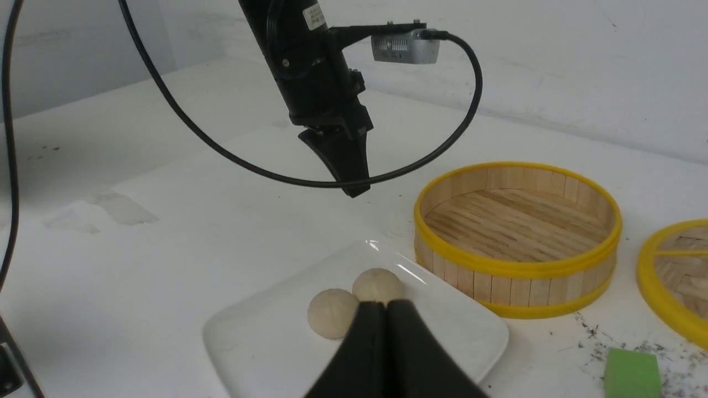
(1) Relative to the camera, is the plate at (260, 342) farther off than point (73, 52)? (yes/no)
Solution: No.
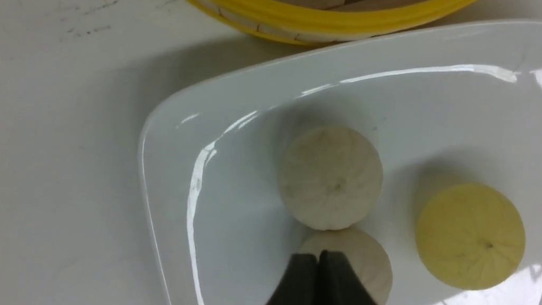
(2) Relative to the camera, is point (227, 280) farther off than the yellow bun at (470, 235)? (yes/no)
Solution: Yes.
